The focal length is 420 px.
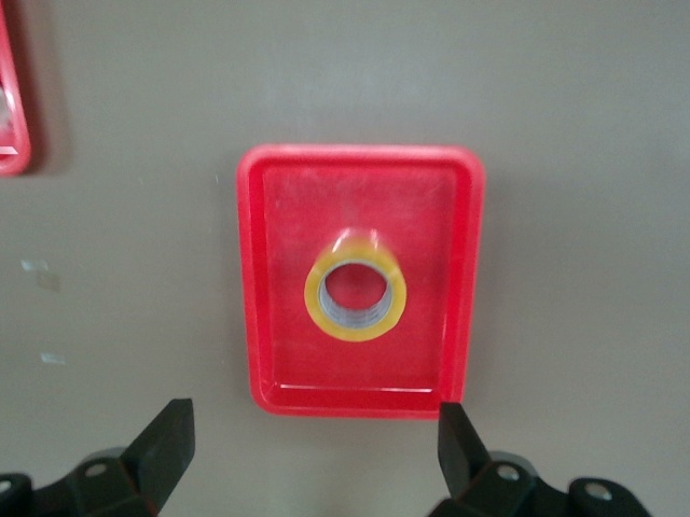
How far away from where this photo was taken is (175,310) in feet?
1.74

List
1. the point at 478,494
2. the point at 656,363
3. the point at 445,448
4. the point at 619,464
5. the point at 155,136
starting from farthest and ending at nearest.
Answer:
the point at 619,464 → the point at 656,363 → the point at 155,136 → the point at 445,448 → the point at 478,494

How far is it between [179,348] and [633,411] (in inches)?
23.72

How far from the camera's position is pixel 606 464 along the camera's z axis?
1.867ft

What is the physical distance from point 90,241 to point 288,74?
314 millimetres

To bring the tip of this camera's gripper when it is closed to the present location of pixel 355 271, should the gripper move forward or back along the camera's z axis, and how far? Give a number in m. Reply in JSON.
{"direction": "forward", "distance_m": 0.340}

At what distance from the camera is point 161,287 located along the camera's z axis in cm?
52.1

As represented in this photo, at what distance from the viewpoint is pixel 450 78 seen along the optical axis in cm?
43.8

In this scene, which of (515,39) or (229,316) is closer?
(515,39)

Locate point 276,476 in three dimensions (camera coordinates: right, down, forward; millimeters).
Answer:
(-103, 313, 599)

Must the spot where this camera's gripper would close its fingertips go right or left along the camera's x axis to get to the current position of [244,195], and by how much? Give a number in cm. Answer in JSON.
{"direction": "left", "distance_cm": 10.2}

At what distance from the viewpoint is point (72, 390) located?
57.1 cm

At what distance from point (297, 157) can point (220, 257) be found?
0.16 m

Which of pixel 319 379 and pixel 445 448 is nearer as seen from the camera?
pixel 445 448

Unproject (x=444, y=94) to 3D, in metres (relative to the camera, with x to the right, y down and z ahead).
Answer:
(0.103, -0.177, 0.443)

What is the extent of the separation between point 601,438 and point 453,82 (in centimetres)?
50.2

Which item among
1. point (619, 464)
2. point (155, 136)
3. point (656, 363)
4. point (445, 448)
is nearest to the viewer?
point (445, 448)

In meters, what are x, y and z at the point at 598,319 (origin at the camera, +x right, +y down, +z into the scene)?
(0.309, 0.073, 0.509)

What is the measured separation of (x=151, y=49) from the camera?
1.449ft

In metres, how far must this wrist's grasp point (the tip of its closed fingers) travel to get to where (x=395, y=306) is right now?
0.31

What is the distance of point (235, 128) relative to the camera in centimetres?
46.2

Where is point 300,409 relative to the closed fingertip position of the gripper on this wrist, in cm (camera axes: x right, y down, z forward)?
(-5.0, 13.2, 36.9)

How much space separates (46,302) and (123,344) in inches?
4.30

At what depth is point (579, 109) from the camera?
0.44 metres

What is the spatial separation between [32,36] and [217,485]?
0.61 m

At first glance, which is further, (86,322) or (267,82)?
(86,322)

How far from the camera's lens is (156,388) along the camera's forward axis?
22.22 inches
